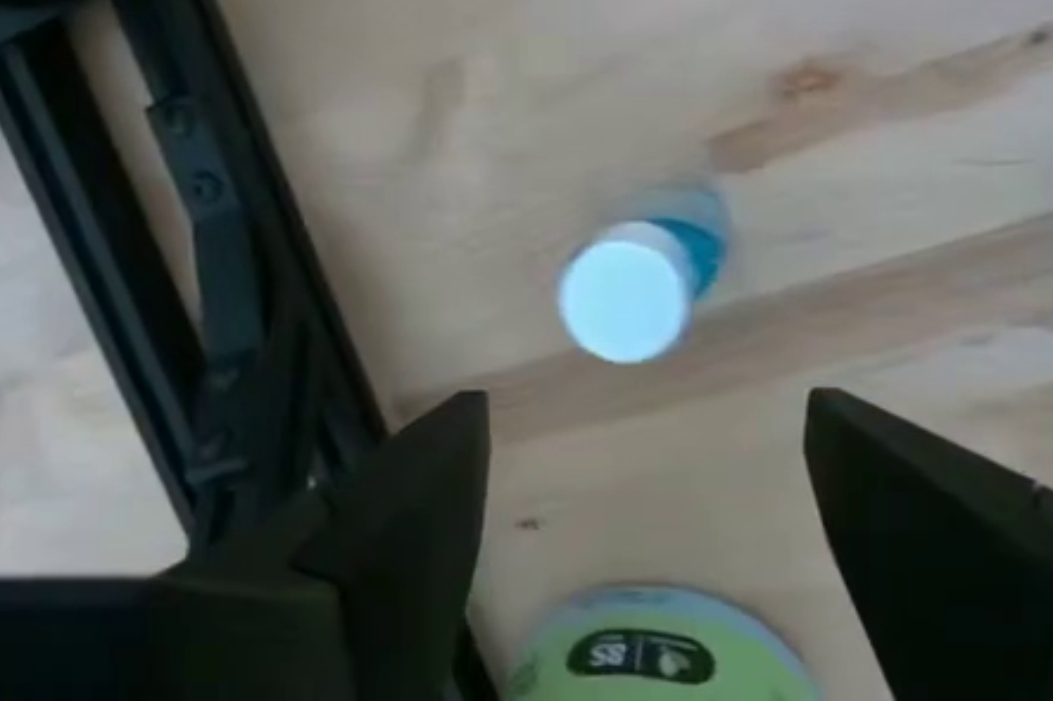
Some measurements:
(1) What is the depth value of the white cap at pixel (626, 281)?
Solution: 14.1 centimeters
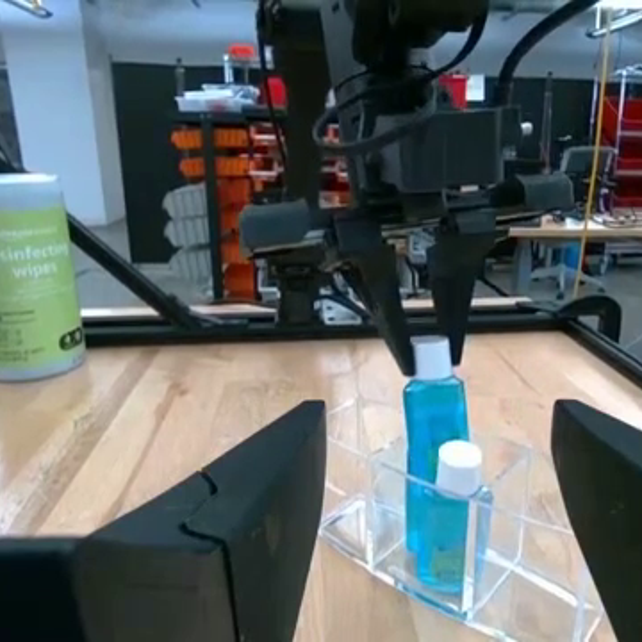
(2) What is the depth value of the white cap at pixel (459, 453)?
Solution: 30.5 centimeters
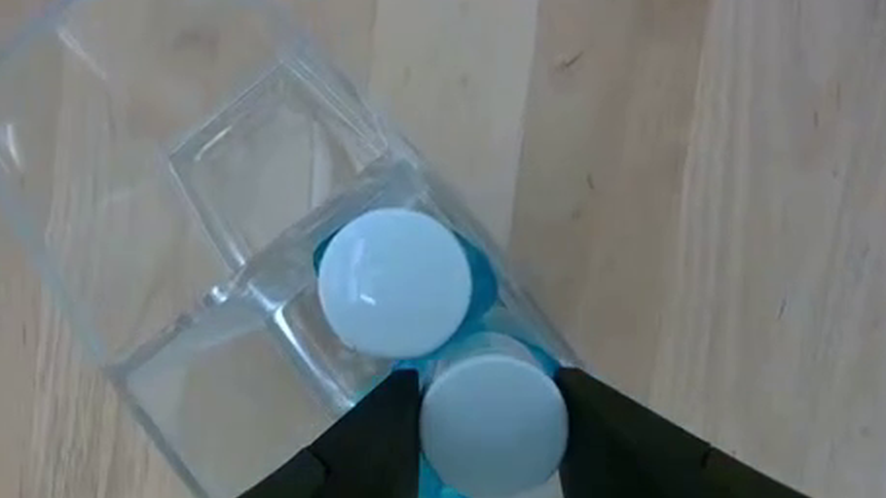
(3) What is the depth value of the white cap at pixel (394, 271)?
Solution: 9.7 centimeters
